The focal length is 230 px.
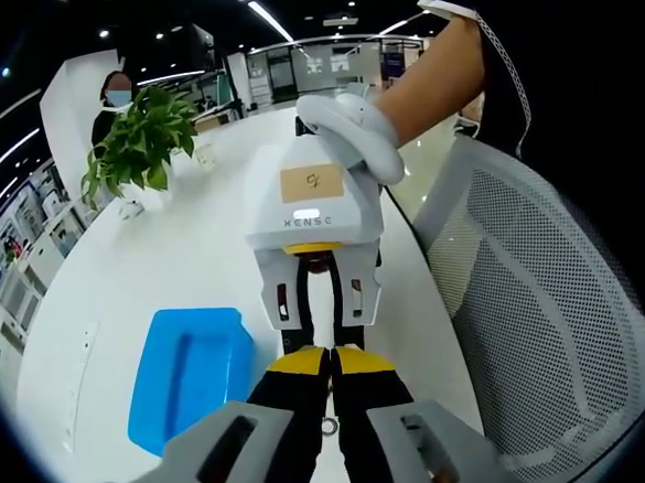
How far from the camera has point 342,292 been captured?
6.22 inches

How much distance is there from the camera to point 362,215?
0.295ft

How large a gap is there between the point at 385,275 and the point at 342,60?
6622mm

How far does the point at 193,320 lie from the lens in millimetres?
223

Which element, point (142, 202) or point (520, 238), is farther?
point (142, 202)

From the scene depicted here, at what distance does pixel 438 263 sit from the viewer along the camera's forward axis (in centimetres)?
31.8

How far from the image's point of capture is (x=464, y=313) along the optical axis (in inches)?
10.23

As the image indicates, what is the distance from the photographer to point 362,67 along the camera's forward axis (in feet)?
15.987

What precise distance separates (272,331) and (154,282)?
0.255m

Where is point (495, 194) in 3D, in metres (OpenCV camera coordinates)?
(0.204, -0.056, 0.216)

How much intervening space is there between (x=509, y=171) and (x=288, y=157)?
0.244 meters

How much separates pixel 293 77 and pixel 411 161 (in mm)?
4918

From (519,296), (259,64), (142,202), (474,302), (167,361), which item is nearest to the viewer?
(519,296)

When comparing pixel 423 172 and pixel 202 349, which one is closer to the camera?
pixel 202 349

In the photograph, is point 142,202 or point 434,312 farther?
point 142,202

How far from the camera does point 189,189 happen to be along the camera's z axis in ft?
1.997

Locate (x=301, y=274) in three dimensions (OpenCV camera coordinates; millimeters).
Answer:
(-15, 23, 160)

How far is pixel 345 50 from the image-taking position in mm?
4573

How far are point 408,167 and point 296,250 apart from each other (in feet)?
7.702

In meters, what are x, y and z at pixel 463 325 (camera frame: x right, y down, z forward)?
(0.191, 0.115, 0.259)

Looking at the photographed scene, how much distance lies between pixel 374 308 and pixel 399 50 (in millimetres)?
6826

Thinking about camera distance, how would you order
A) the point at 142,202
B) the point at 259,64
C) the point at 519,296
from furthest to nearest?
the point at 259,64, the point at 142,202, the point at 519,296

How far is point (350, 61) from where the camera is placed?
15.669 ft
